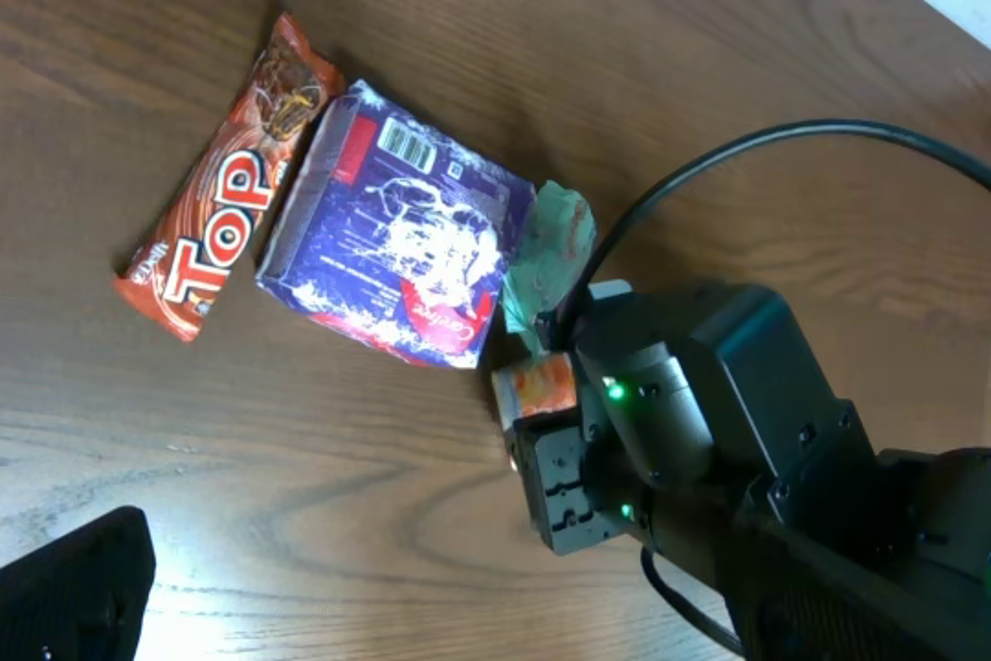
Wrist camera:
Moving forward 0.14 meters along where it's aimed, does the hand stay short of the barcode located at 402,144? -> yes
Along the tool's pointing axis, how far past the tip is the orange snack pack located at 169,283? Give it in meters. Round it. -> 0.21
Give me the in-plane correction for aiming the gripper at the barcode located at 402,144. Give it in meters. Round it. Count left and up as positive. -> 0.02, 0.02
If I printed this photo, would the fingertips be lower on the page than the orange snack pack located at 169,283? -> yes
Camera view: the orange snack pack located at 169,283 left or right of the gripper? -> left
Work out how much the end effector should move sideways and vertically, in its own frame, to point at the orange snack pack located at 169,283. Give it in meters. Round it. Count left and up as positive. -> 0.13, -0.04
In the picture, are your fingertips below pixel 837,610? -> no
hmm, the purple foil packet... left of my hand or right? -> left
